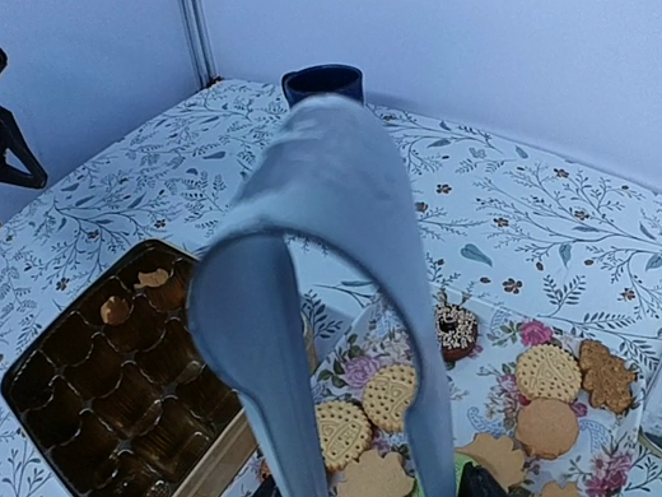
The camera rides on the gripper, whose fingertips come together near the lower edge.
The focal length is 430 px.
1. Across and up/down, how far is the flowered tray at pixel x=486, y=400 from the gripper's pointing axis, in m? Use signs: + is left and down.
-0.077, 0.109
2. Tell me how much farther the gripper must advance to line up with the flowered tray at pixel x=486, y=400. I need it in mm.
147
